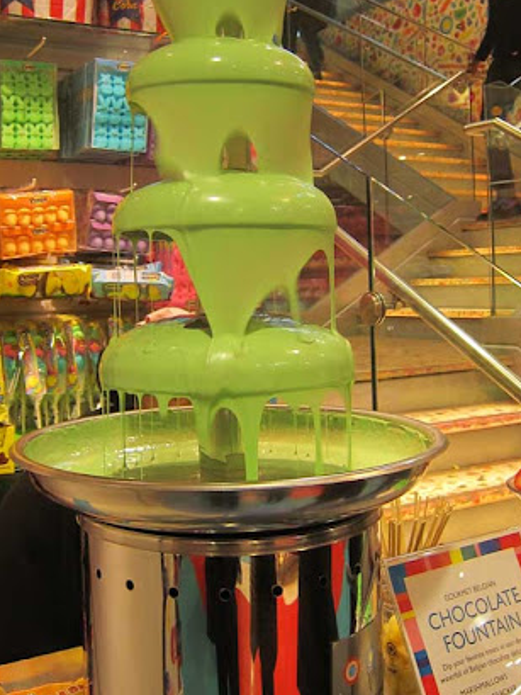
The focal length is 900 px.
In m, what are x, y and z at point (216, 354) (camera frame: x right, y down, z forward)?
(-0.05, 0.01, 1.02)

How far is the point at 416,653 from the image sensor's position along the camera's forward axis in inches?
40.8

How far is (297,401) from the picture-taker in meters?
1.07

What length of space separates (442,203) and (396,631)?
4.85 m

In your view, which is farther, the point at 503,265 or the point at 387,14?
the point at 387,14

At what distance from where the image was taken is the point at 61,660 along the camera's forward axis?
130 cm

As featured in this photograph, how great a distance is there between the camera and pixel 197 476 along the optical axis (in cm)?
115

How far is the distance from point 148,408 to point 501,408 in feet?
10.9

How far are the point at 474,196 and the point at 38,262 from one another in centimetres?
403

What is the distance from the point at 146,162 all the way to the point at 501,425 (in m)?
1.98

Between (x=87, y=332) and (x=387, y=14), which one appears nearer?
(x=87, y=332)

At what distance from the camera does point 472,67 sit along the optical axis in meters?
6.85

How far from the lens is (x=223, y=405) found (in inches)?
40.5

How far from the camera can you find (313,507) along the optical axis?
0.91m

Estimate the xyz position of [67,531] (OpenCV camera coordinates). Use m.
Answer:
(-0.40, 0.37, 1.87)

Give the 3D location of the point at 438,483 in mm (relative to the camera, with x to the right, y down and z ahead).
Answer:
(703, 533, 3640)

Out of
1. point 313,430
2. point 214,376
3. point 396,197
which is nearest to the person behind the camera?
point 214,376

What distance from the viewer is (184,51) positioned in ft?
3.49

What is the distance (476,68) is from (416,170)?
5.01 ft

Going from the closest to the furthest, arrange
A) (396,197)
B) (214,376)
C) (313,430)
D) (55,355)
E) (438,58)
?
(214,376)
(313,430)
(55,355)
(396,197)
(438,58)

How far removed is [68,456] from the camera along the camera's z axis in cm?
124

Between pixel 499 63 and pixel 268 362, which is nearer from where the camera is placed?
pixel 268 362

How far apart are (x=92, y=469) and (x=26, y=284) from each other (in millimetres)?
1581
